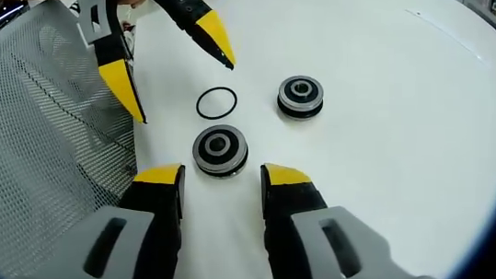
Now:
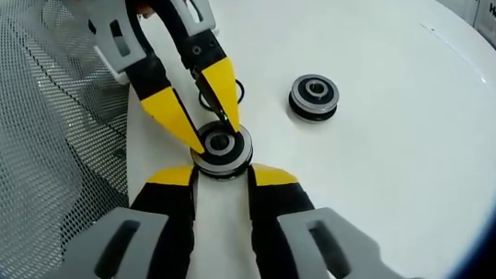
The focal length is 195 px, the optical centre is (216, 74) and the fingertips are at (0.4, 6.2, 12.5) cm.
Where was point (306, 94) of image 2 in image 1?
[292, 95]
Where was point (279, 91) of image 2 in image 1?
[267, 94]
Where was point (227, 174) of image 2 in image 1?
[225, 172]
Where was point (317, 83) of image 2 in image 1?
[301, 83]
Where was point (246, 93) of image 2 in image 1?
[238, 101]
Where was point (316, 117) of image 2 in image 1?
[303, 114]
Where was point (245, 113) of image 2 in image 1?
[238, 117]
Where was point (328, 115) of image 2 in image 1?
[315, 111]
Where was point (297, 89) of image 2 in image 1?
[284, 91]
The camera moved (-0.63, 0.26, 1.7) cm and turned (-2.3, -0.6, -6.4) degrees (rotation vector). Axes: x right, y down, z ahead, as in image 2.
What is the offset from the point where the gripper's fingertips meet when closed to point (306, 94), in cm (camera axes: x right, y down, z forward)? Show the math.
In image 1: (292, 95)
Lens distortion: too large to triangulate
Estimated depth: about 14.3 cm
Right of the camera: about 7.2 cm
Down from the camera: about 1.6 cm
From the fingertips = (right, down, depth) - fingertips = (7.2, 1.6, 14.3) - (0.4, 6.2, 12.5) = (6.8, -4.6, 1.8) cm
Between the fingers? no
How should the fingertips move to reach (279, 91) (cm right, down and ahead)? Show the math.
In image 1: (267, 94)
Lens distortion: too large to triangulate
Estimated depth: about 17.4 cm
Right of the camera: about 5.8 cm
Down from the camera: about 1.6 cm
From the fingertips = (right, down, depth) - fingertips = (5.8, 1.6, 17.4) - (0.4, 6.2, 12.5) = (5.4, -4.6, 4.9) cm
Between the fingers? no
